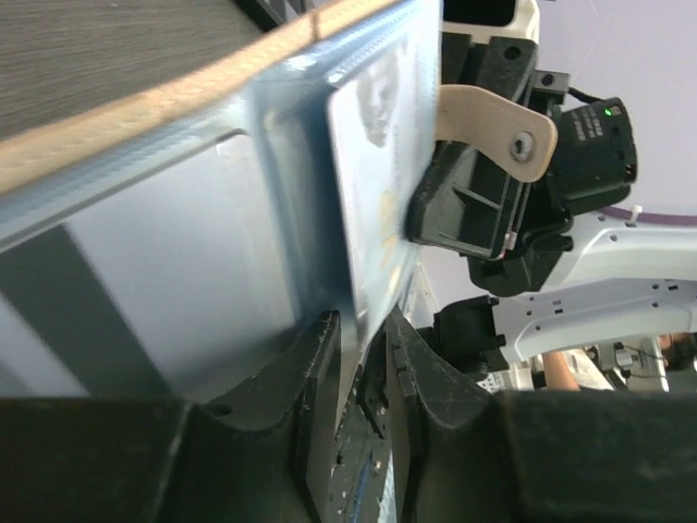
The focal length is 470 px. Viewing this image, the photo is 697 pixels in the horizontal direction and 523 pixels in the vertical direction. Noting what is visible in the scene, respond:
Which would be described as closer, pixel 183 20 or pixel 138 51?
pixel 138 51

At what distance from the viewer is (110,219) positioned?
0.079 metres

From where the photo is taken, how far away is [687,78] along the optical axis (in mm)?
612

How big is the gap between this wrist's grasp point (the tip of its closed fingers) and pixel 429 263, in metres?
0.726

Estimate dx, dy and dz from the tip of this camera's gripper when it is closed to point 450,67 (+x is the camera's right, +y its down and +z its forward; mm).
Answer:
(43, -107, 63)

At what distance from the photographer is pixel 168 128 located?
0.083m

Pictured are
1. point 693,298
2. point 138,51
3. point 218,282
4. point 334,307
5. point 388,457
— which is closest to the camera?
point 218,282

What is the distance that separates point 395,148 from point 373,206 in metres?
0.019

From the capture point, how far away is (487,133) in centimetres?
17.3

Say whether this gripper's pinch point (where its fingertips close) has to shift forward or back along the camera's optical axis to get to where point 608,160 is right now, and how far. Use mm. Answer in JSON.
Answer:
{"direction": "forward", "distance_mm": 124}

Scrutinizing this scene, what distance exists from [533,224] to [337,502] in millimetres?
282

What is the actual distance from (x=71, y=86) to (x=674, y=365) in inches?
45.23

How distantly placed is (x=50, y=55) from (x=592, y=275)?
15.28 inches

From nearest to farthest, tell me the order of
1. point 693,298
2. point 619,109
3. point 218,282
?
point 218,282
point 619,109
point 693,298

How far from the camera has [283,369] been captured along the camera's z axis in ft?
0.312

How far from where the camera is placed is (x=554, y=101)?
0.226m

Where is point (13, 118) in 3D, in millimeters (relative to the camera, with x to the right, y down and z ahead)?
(-155, -66, 223)

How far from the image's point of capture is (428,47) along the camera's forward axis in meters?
0.139

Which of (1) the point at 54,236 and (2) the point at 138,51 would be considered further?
(2) the point at 138,51

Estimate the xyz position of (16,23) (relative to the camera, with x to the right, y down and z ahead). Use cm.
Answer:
(-16.2, -11.6, 23.5)

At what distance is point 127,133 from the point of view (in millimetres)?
79

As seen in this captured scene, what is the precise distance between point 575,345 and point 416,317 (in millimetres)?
305

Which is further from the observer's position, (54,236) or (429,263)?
(429,263)

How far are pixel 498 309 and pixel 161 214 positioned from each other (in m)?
0.469

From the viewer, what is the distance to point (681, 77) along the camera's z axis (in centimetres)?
61.3

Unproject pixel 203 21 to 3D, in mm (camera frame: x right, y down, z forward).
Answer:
(-118, -196, 388)

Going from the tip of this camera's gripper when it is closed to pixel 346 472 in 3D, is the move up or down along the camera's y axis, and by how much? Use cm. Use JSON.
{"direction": "down", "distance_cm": 17.5}
